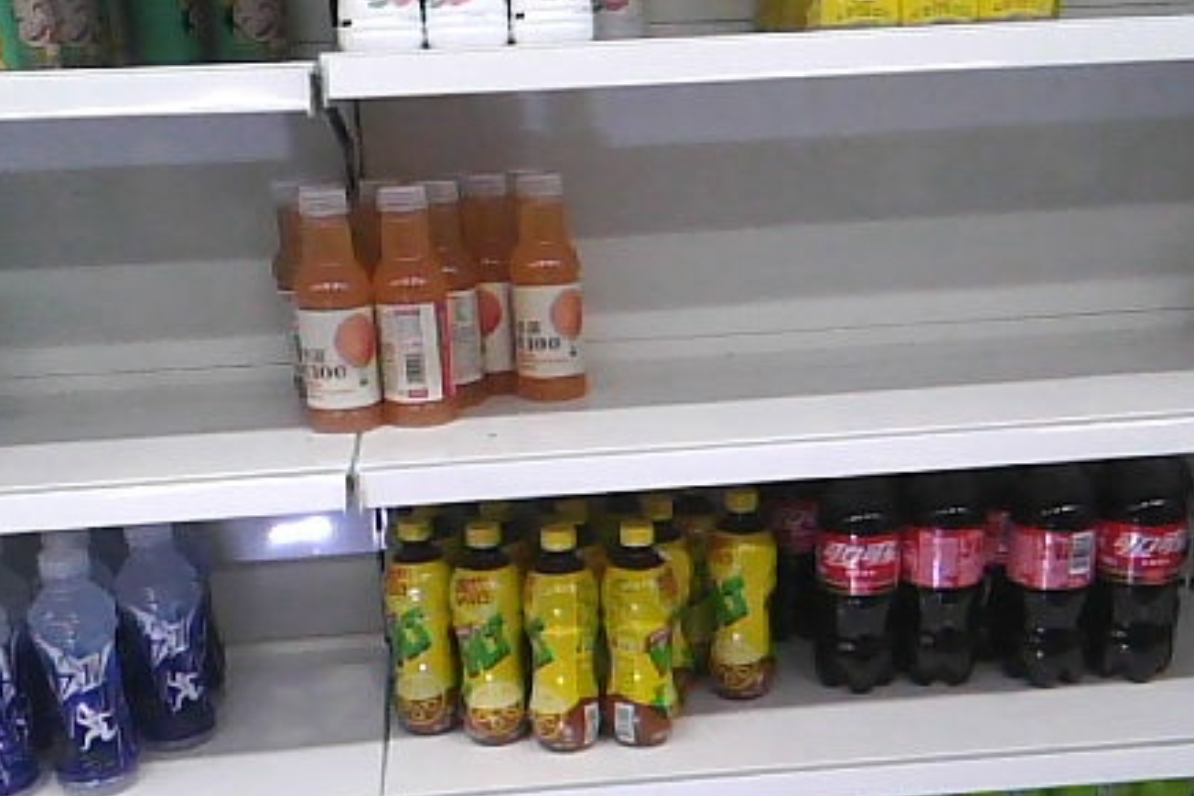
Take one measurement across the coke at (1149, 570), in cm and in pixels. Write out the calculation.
Actual span ≈ 7.5 cm
Endpoints: (1098, 565), (1180, 573)
Apparent span = √((1180 - 1098)² + (573 - 565)²) = 82 px
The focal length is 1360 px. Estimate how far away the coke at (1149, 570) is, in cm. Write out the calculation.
Depth = focal length · actual span / apparent span = 1360 · 7.5 / 82 = 124.4 cm
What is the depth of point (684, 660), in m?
1.323
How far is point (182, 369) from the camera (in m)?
1.352
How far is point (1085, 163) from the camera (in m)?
1.367
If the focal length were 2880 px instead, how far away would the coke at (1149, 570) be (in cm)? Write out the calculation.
Depth = focal length · actual span / apparent span = 2880 · 7.5 / 82 = 263.4 cm
